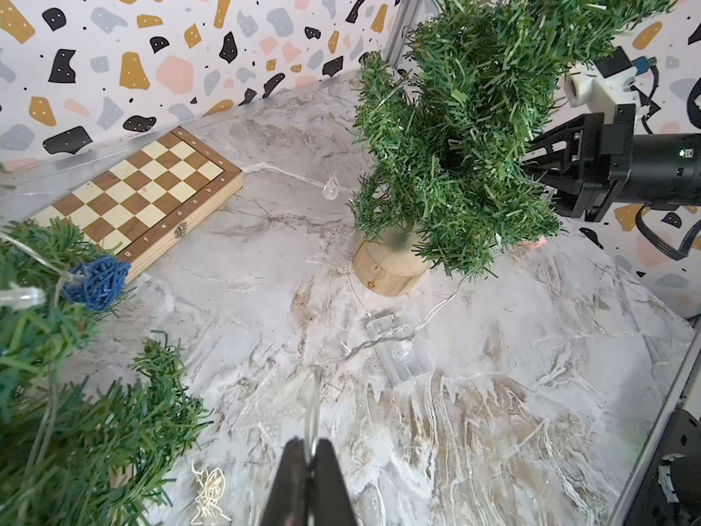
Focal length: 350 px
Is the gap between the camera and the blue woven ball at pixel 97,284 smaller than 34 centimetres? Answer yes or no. Yes
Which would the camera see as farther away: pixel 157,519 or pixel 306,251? Pixel 306,251
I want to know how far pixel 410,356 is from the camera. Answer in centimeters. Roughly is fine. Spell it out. Forty-five centimetres
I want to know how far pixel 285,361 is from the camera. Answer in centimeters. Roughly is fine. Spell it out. Forty centimetres
